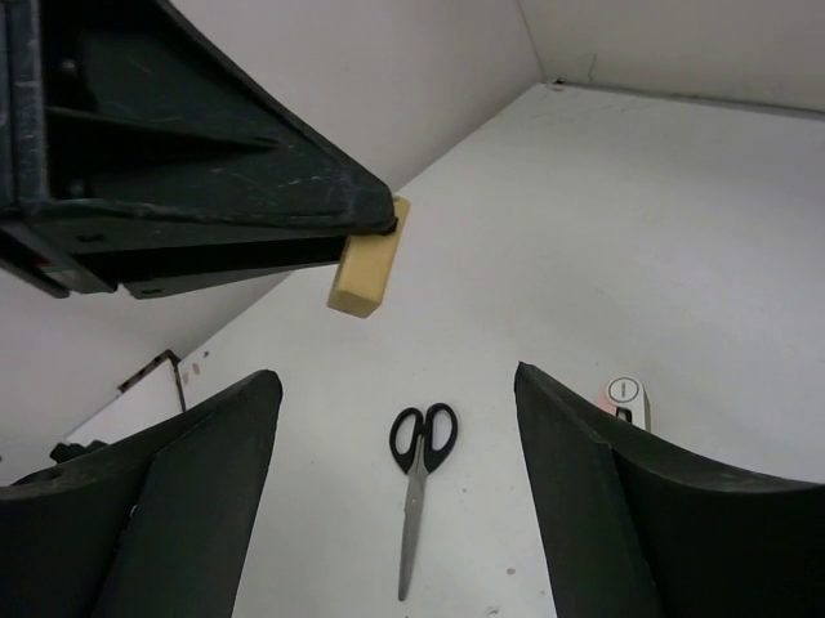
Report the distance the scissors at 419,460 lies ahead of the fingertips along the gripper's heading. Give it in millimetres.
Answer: 97
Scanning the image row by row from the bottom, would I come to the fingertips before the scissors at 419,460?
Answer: no
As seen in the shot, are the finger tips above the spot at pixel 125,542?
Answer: yes
